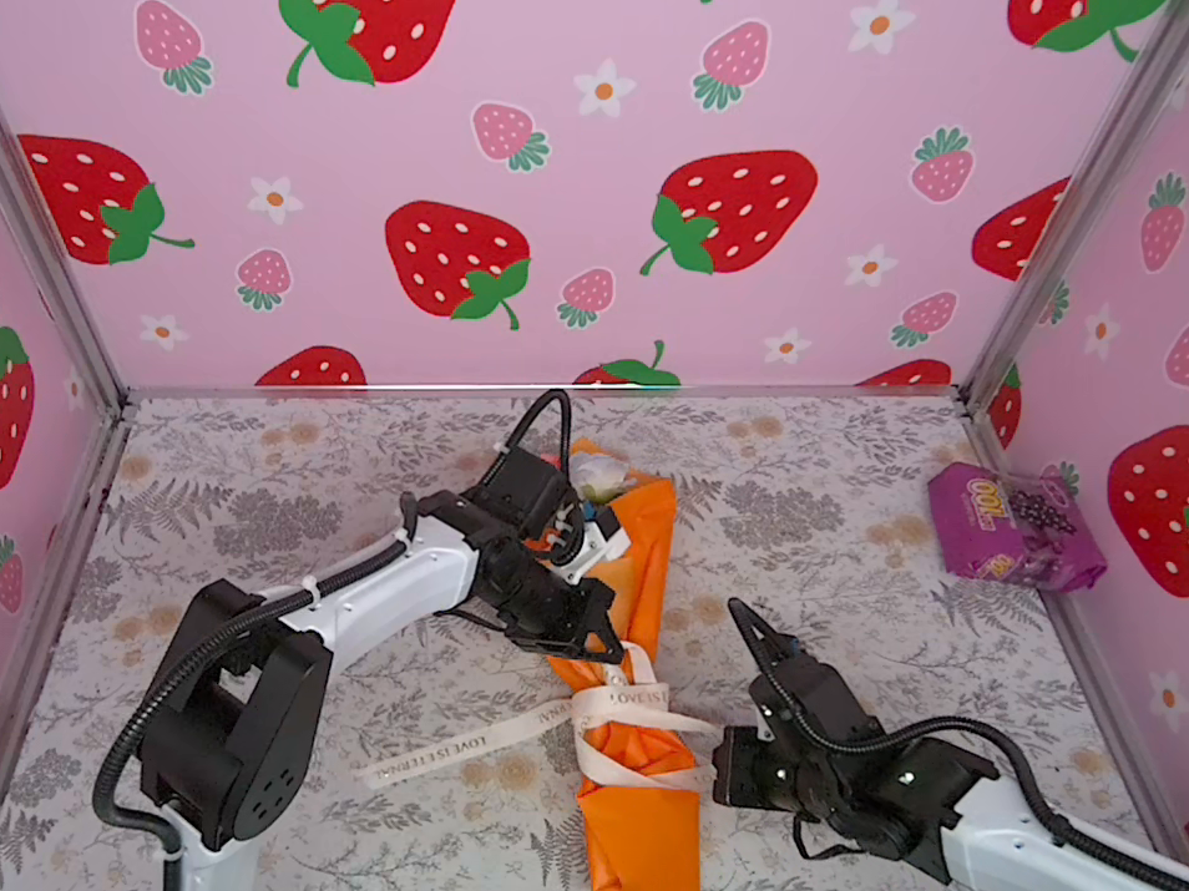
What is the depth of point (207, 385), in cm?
127.7
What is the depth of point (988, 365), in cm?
123.7
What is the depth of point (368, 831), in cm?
87.4
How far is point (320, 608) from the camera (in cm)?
55.4
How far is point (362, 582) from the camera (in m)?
0.589
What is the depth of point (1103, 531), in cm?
102.1
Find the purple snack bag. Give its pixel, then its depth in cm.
(1012, 528), 102.1 cm
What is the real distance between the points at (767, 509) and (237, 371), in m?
0.725
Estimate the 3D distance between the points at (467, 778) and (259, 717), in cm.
43.9
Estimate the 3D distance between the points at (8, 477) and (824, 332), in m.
1.029
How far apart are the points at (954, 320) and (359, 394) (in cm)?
80.3
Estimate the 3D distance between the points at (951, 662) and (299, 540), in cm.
74.7
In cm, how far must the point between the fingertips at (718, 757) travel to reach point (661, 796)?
7.2
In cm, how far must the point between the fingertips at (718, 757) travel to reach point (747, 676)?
13.6
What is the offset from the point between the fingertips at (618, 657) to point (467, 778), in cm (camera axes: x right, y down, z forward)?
-14.6, 12.6, 3.1
